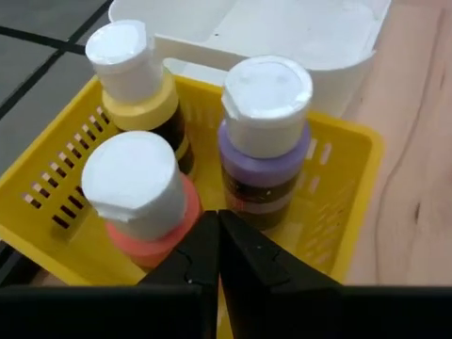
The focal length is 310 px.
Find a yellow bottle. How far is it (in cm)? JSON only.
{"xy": [137, 81], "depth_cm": 11.9}
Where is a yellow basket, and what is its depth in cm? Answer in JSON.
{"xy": [35, 211], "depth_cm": 16.2}
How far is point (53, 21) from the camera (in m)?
2.003
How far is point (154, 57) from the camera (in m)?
0.120
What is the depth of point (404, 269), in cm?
15.0
